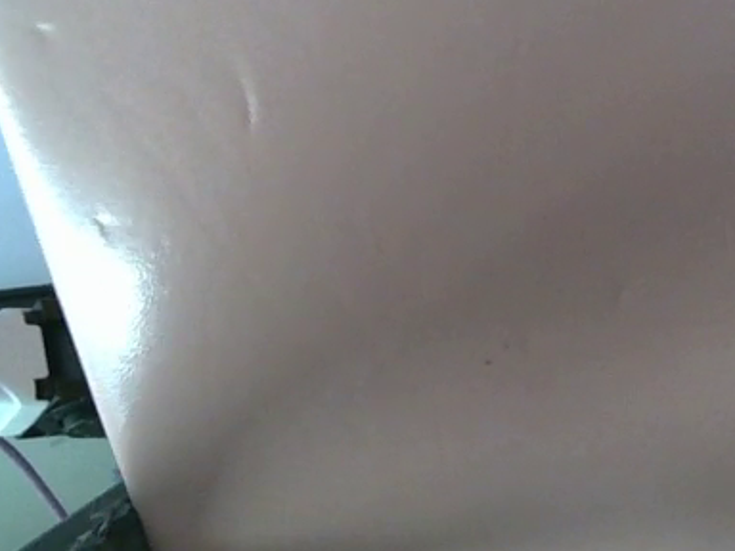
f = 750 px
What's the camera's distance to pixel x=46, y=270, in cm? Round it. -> 85
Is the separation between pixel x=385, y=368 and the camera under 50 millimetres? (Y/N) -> N
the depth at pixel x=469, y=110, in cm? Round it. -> 6
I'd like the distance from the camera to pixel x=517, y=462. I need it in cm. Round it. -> 7
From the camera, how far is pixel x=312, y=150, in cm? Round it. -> 6
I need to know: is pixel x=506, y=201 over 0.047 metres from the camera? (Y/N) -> Y
